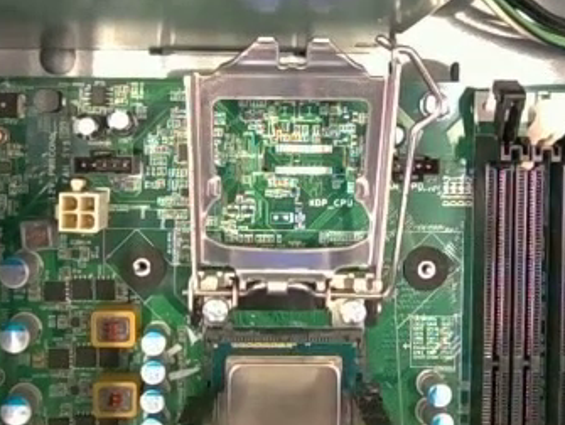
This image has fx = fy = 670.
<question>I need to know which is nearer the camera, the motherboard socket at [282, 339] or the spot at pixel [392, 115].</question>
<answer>the spot at pixel [392, 115]</answer>
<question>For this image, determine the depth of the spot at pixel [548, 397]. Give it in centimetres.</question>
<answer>18.4 cm</answer>
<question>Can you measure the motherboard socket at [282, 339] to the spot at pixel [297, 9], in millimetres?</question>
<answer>88 mm</answer>
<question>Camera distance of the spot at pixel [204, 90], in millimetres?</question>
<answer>151 mm</answer>
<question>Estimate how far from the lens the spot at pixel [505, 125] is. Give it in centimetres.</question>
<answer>16.8 cm</answer>
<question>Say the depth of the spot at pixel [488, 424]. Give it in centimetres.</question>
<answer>18.3 cm</answer>
